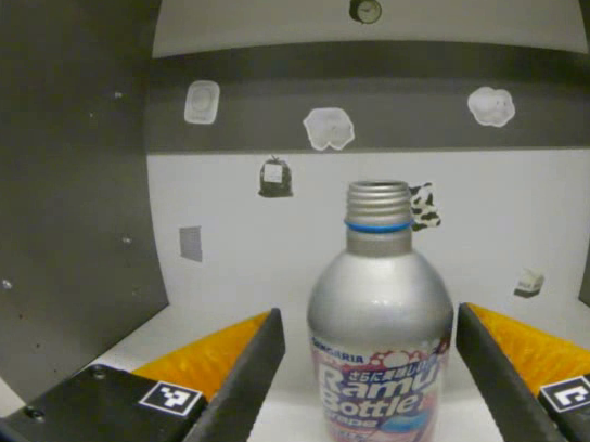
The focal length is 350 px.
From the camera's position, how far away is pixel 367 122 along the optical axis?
0.286 metres

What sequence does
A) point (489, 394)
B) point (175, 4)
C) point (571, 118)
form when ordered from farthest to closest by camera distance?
point (175, 4) → point (571, 118) → point (489, 394)

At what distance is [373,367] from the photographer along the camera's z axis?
0.380 feet

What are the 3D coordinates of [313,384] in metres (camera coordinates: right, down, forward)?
(0.007, 0.160, 0.269)

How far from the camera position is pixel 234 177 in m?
0.324

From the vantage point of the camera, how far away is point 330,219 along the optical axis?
31.7 cm

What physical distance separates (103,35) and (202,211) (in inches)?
8.51

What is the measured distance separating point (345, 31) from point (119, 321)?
38.0 centimetres

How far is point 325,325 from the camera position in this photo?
0.123 metres

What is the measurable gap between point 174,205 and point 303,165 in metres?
0.145

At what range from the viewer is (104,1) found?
0.220m

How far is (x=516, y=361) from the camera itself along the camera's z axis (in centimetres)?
9.4

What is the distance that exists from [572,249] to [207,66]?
0.433 meters

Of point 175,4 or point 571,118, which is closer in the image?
point 571,118

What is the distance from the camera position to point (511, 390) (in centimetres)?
8.0

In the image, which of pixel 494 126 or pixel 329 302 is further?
pixel 494 126

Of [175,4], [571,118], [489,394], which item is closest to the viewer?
[489,394]

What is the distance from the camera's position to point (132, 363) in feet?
0.929

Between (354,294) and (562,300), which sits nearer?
(354,294)

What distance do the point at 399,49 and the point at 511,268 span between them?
26.8 cm

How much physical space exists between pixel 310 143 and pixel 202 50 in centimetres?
15.6

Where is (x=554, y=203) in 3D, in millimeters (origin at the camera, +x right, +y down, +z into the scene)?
(251, -9, 270)

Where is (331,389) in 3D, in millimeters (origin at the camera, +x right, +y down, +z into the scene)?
(11, 83, 132)
